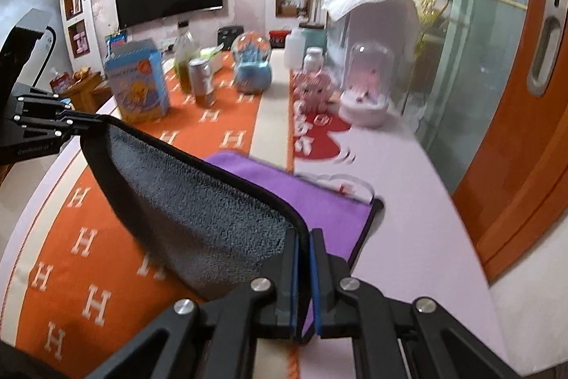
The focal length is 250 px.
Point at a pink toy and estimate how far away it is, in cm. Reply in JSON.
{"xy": [311, 88], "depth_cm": 50.7}
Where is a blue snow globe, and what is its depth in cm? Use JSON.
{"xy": [251, 50], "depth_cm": 54.7}
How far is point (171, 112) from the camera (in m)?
0.529
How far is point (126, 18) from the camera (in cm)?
156.4
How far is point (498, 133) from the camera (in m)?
0.273
